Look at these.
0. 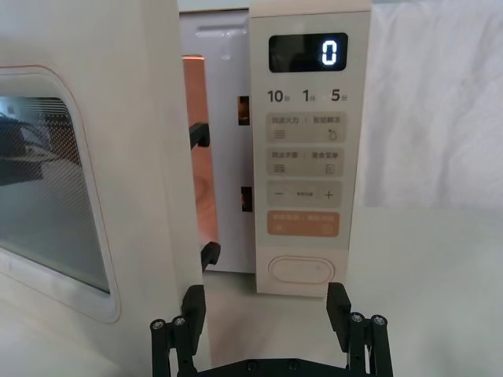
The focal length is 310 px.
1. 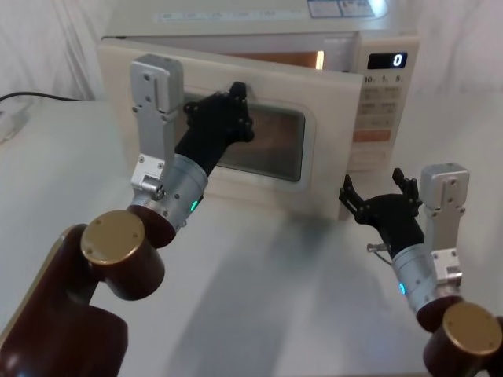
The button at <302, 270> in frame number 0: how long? 5.8 centimeters.
